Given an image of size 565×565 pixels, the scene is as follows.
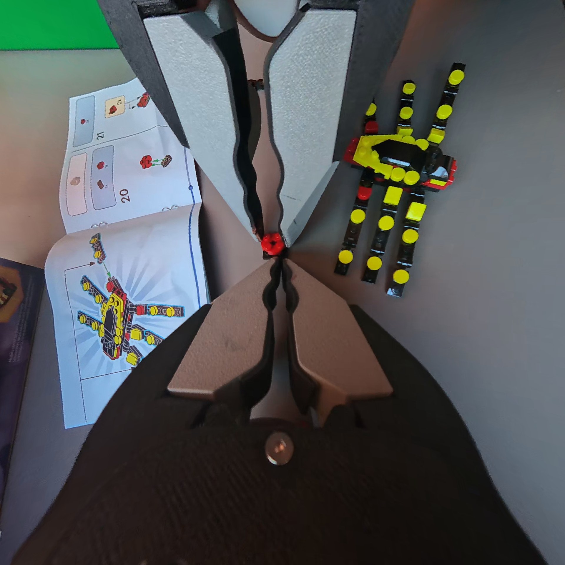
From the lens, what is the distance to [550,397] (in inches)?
4.87

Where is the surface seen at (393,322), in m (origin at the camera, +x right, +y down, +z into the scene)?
(0.066, 0.024, 0.140)

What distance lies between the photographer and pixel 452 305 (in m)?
0.139

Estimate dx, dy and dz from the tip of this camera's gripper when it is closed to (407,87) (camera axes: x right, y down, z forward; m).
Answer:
(0.088, -0.122, 0.014)

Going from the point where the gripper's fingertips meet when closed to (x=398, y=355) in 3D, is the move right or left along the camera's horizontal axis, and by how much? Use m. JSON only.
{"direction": "right", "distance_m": 0.037}

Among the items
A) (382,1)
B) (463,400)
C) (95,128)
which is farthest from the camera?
(95,128)

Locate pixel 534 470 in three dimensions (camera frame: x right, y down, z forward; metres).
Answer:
(0.125, 0.093, 0.117)

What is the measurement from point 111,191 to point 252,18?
5.76 inches

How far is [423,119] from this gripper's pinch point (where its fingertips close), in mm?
144

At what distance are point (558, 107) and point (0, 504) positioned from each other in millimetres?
426

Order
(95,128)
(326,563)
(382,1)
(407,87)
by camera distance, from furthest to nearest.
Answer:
(95,128)
(407,87)
(382,1)
(326,563)

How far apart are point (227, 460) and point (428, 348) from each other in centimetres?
12.8

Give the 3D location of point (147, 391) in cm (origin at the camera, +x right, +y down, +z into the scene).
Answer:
(-3.6, 3.0, 6.4)

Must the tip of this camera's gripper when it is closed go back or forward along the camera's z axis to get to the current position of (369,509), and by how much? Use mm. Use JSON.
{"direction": "back", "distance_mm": 110}

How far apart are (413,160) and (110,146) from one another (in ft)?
0.720

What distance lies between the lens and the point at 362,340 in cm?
8.0

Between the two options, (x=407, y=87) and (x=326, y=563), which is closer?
(x=326, y=563)

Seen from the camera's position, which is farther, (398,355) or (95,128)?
(95,128)

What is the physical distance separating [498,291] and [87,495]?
0.629ft

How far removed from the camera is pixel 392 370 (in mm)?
70

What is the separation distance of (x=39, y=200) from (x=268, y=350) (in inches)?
9.14

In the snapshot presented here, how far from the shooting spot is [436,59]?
7.05 inches

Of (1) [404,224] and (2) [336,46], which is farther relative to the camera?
(1) [404,224]

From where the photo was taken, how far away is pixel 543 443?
12.0 centimetres

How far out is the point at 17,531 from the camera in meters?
0.132

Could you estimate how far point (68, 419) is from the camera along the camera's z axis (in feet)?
0.471

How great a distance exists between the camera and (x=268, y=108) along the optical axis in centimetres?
8.4
